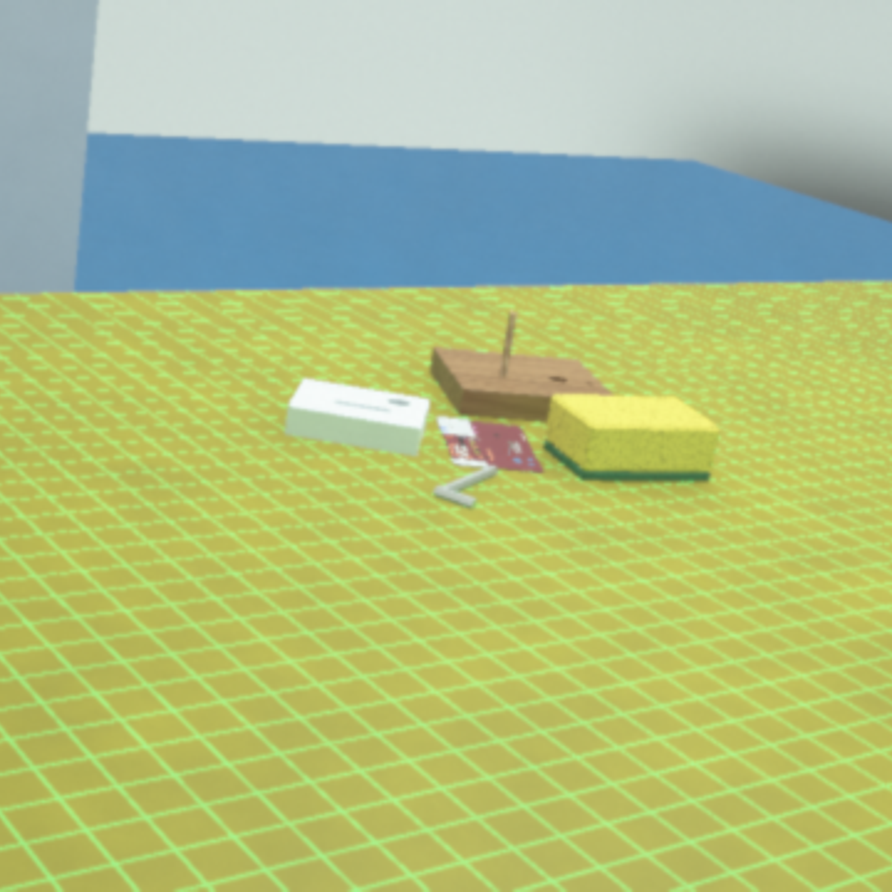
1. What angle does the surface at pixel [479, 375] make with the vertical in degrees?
90
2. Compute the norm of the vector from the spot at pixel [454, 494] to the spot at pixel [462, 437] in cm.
11.7
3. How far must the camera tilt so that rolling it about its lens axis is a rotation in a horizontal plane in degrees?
72
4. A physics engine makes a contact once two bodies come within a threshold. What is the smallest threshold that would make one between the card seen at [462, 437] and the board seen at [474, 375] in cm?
1.1
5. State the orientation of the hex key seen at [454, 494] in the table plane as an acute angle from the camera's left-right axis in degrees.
59
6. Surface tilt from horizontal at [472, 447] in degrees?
0
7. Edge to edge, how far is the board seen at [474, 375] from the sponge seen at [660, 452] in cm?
4.1
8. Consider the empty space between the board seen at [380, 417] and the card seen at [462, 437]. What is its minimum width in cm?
0.9
